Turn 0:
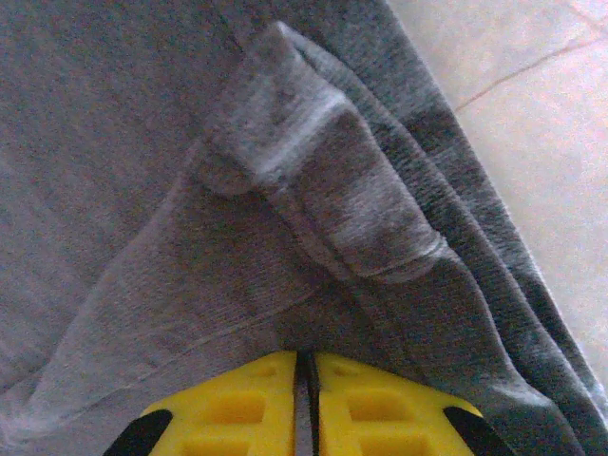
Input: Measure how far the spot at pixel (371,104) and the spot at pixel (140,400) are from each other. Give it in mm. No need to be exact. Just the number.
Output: 112
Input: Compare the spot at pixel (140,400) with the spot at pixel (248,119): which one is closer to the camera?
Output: spot at pixel (248,119)
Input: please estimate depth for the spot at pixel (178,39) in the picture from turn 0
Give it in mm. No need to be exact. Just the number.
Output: 66
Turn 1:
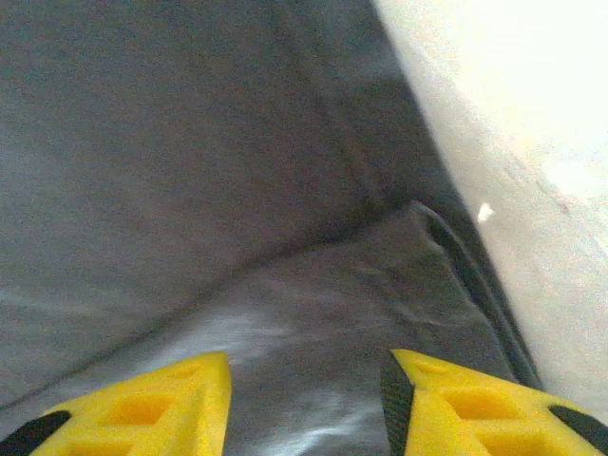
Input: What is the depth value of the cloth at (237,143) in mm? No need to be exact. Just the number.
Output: 112
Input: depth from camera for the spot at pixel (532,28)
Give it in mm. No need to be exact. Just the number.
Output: 83
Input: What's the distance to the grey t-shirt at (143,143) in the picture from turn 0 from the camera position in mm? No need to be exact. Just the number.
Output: 79
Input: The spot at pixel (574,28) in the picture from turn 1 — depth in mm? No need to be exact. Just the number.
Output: 82
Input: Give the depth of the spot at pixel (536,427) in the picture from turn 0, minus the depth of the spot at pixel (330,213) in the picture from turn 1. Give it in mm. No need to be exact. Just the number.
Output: -38
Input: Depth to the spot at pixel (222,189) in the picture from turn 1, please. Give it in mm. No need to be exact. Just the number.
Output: 120
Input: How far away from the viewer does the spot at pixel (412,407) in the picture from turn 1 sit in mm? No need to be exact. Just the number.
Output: 69
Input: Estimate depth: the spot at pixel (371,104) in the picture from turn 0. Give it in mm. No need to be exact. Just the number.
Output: 64
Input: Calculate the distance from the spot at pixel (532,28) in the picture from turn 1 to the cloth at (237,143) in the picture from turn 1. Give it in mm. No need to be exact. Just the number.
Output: 79
